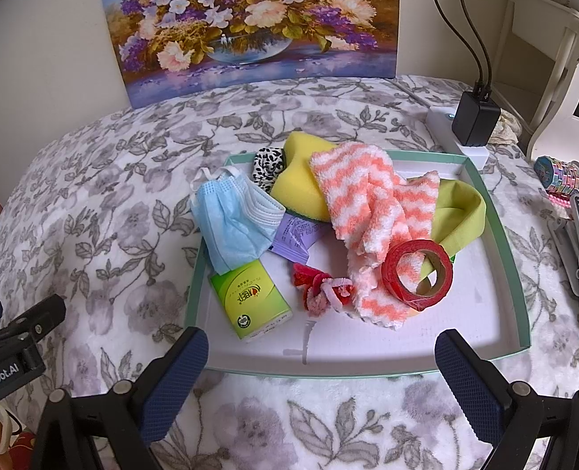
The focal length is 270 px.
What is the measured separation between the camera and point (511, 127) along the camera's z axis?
0.303 metres

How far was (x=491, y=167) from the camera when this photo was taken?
0.298m

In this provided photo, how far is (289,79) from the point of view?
47.9cm

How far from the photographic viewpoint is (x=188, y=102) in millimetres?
487

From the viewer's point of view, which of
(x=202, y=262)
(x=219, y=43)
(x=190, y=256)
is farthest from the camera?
(x=219, y=43)

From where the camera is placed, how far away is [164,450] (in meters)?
0.167

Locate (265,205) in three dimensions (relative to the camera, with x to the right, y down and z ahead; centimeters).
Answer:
(-1.9, -2.4, 22.3)

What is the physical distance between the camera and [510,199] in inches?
10.44

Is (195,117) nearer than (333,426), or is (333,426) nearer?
(333,426)

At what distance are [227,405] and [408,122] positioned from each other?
0.423m

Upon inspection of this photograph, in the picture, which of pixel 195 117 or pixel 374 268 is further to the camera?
pixel 195 117

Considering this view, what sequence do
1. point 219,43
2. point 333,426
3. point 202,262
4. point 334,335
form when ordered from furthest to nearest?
point 219,43, point 202,262, point 334,335, point 333,426

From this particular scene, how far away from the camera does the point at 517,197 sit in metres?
0.266

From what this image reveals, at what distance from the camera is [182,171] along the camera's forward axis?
1.174 feet

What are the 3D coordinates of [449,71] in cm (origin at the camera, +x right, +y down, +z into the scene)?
(34.3, -37.7, 45.0)

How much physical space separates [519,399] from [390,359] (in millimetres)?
158

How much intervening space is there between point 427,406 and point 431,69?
0.617 m

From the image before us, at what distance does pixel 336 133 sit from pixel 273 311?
0.265 metres

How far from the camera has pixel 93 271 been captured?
28.7cm

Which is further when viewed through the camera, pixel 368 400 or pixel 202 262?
pixel 202 262

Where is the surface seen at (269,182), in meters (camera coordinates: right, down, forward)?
(-0.021, -0.053, 0.272)

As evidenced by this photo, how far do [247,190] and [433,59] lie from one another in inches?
20.68

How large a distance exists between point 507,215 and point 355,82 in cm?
35.9
